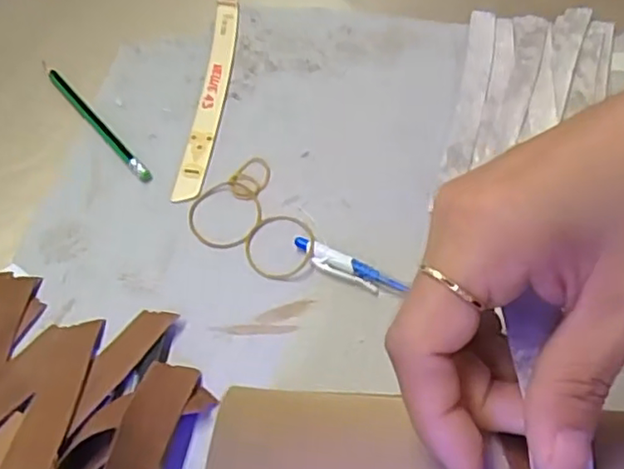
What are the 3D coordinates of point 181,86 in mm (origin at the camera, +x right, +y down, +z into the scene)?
(-95, -107, 455)

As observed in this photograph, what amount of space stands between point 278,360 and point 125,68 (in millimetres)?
258

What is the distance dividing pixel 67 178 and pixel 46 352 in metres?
0.13

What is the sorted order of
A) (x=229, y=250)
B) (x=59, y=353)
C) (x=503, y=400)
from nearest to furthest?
(x=503, y=400) < (x=59, y=353) < (x=229, y=250)

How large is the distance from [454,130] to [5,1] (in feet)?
1.23

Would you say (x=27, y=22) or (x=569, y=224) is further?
(x=27, y=22)

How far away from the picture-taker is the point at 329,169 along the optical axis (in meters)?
0.41

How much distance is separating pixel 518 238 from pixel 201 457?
0.701 ft

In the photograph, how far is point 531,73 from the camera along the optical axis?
448 mm

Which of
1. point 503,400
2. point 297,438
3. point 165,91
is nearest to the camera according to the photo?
point 503,400

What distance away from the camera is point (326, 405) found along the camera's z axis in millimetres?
216

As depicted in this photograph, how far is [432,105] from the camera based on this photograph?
439 mm

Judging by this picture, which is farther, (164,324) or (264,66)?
(264,66)

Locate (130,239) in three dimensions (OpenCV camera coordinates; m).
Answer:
(-0.112, 0.003, 0.382)

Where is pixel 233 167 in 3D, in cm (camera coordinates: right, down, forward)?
(-5.1, -4.4, 40.9)

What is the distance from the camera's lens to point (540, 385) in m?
0.17

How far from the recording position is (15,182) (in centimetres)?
41.3

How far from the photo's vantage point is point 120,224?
388mm

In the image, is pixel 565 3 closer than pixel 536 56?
No

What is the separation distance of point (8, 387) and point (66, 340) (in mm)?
37

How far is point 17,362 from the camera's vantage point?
33.4 centimetres

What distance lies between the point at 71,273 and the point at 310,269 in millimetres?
142

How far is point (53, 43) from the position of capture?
484 millimetres
